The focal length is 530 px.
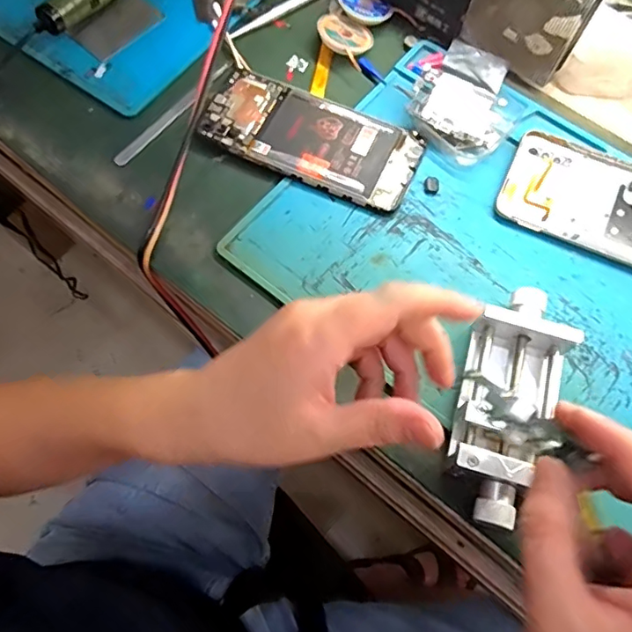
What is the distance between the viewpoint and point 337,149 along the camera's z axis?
14.93 inches

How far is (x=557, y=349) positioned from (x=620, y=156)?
0.167 meters

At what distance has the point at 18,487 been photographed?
351 millimetres

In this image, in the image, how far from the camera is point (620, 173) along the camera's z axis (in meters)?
0.377

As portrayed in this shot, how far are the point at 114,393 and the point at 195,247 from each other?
11.1cm

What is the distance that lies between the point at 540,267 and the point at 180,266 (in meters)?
0.241

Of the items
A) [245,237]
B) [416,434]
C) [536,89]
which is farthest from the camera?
[536,89]

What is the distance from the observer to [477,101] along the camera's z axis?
1.262 ft

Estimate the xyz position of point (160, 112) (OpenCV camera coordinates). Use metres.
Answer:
(-0.117, -0.154, 0.400)

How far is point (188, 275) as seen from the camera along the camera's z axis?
0.348m

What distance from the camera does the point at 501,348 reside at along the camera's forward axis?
0.327 m

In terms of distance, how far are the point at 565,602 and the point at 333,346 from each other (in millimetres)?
132

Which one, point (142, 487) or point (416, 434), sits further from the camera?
point (142, 487)

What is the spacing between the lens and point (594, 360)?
335 mm

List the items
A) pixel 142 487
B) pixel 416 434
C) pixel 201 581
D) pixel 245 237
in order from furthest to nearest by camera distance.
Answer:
1. pixel 142 487
2. pixel 201 581
3. pixel 245 237
4. pixel 416 434

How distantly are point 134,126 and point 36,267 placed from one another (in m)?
0.912

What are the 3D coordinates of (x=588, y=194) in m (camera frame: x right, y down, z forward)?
(0.192, -0.086, 0.375)

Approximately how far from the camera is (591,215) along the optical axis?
37.0cm

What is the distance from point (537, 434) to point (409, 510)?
243mm

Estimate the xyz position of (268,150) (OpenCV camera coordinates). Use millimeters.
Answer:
(-34, -119, 381)

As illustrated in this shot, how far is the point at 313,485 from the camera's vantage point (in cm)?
94.6

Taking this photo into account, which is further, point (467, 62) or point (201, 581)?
point (201, 581)

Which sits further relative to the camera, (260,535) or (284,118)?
(260,535)
